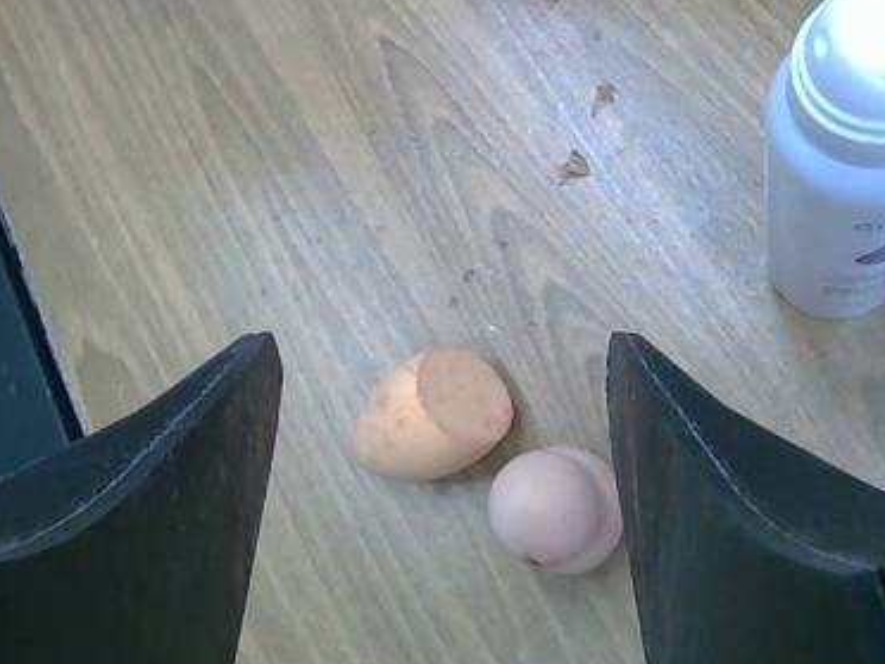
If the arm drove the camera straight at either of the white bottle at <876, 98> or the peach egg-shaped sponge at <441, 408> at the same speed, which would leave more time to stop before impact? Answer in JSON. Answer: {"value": "the peach egg-shaped sponge"}
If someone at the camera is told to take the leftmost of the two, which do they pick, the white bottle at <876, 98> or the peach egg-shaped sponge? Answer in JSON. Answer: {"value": "the peach egg-shaped sponge"}
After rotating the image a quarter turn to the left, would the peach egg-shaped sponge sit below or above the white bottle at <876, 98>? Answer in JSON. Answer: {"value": "below"}
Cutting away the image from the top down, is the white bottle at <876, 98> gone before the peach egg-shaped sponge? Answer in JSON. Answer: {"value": "yes"}
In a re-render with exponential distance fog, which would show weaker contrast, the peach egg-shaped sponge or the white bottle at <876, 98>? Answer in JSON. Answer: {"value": "the peach egg-shaped sponge"}
